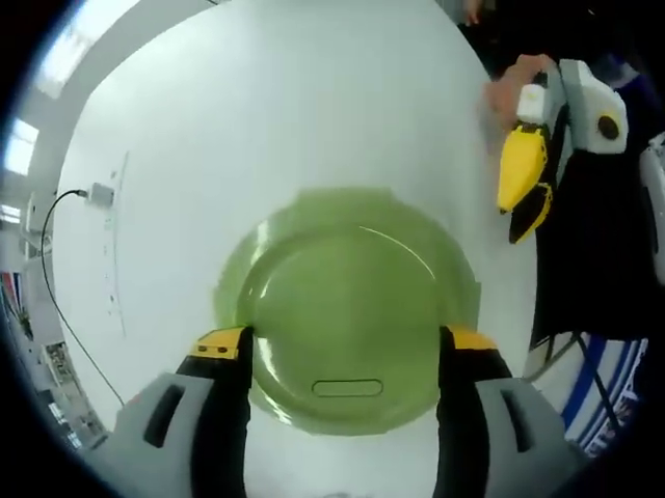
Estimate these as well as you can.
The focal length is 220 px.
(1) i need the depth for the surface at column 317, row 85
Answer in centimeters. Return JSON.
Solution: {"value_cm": 20.2}
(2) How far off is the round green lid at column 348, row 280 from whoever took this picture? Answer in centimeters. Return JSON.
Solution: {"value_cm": 13.1}
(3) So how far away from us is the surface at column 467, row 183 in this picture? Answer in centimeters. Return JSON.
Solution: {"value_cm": 19.4}
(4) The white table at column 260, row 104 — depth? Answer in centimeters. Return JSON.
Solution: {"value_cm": 20.1}
